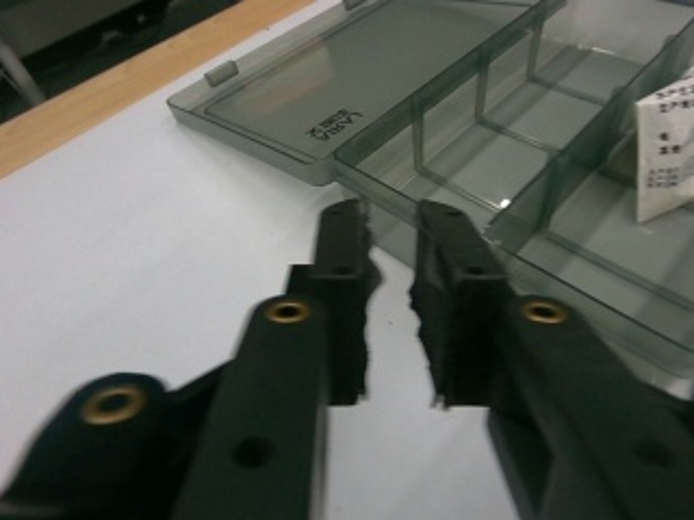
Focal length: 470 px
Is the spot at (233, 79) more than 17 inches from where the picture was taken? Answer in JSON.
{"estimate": false}
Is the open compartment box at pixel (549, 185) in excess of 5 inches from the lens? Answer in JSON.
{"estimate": true}
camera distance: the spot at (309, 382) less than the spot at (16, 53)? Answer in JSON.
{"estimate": true}
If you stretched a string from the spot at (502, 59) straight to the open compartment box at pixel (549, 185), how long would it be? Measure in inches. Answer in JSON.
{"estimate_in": 3.8}
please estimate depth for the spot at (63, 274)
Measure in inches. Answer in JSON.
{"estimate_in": 8.3}
